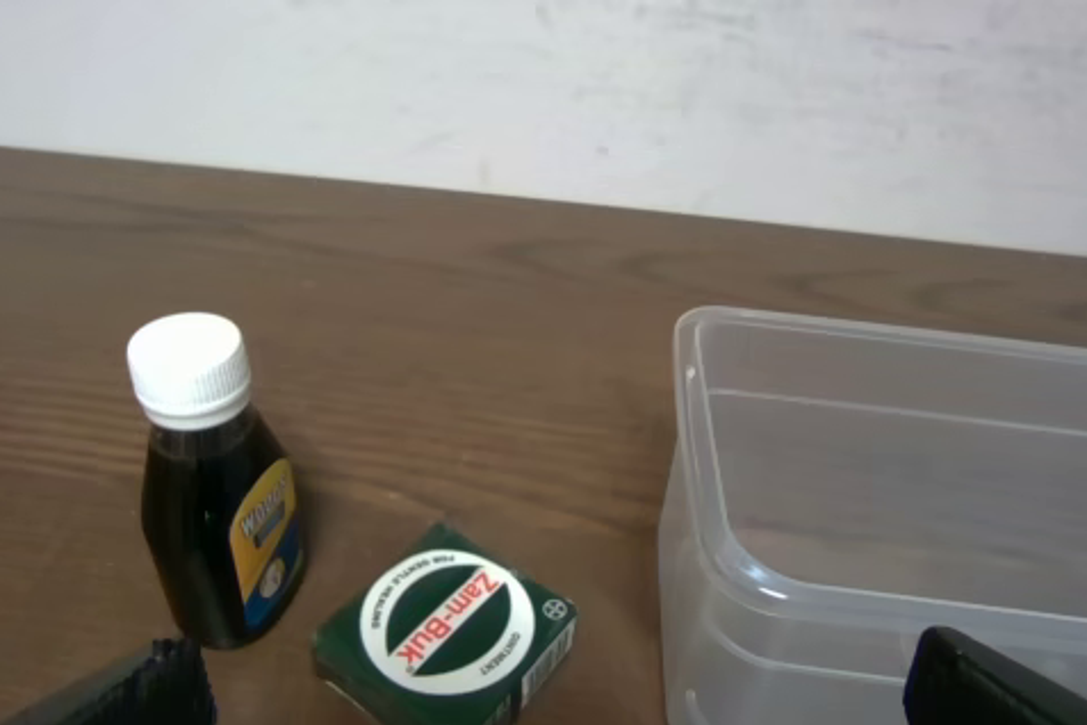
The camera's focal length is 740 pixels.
### From this photo, how wide is the green Zam-Buk box? Tell me briefly.
About 6.2 cm across.

### what is distance between the green Zam-Buk box at (x=440, y=648) and the container at (x=999, y=489)
Tell me briefly.
Just about 24.6 cm.

### Can the hand, opened 9 cm, get around the bottle? Answer yes or no.
yes

### Compare the depth of the bottle and the container at (x=999, y=489); which is closer to the camera? Tell me briefly.
The bottle.

### In three-dimensional space, how far apart are the white cap at (x=183, y=352) and the bottle at (x=219, y=493)? Tell me briefly.
approx 4.3 cm

